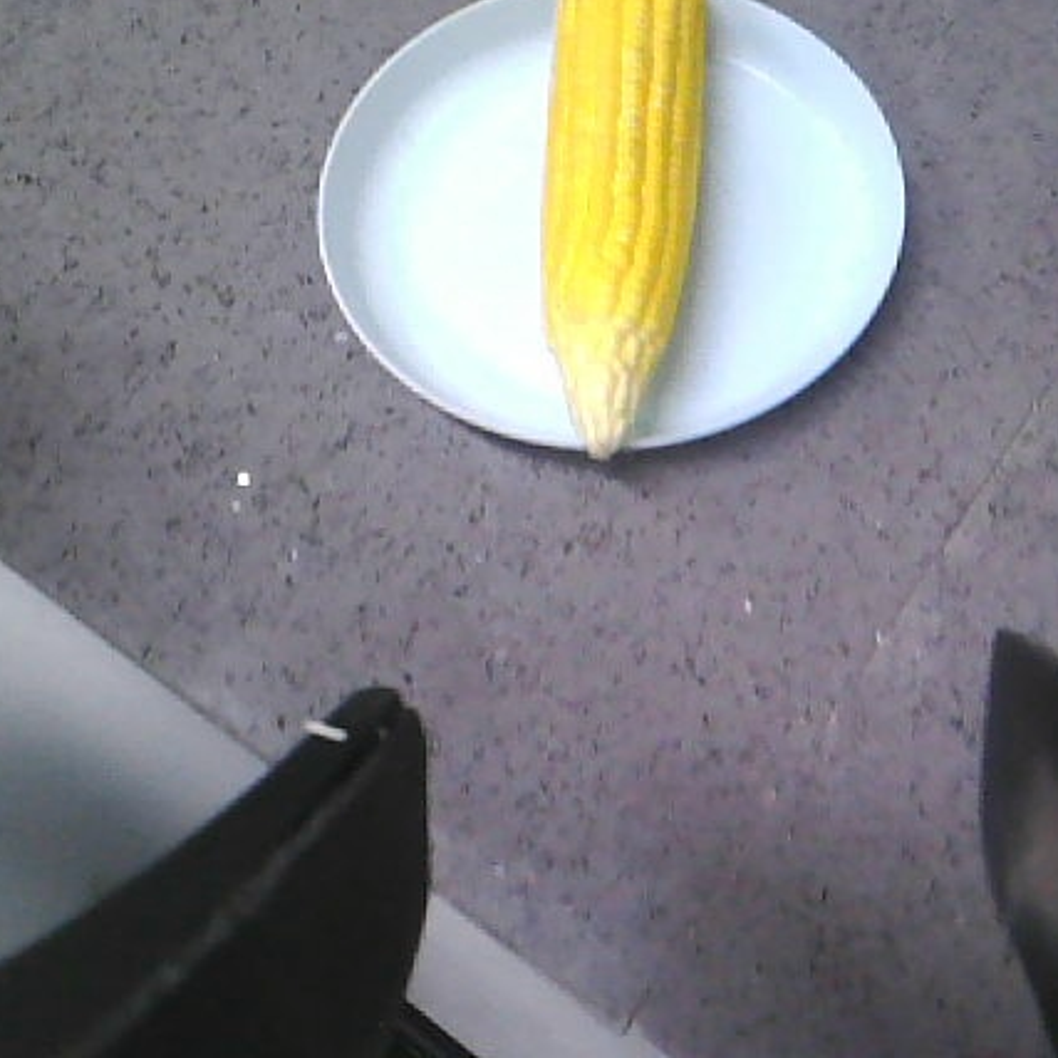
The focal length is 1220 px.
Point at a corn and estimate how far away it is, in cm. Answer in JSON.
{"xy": [633, 6], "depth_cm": 37.6}
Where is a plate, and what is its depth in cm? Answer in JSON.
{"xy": [429, 204], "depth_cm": 40.2}
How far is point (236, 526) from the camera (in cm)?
35.6
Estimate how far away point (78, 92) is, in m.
0.424
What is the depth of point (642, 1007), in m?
0.302
